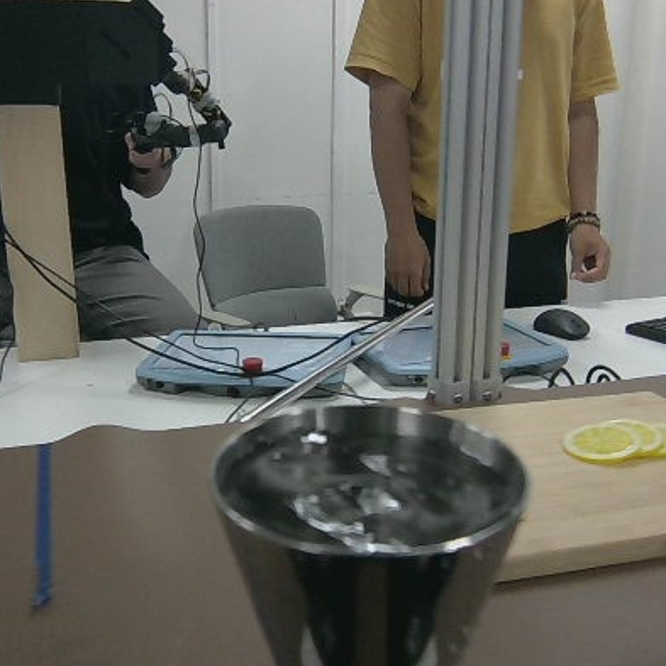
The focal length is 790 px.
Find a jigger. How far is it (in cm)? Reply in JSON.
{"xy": [355, 621], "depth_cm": 15.1}
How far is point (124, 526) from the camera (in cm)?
54.8
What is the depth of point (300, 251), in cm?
234.2
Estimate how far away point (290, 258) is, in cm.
232.7
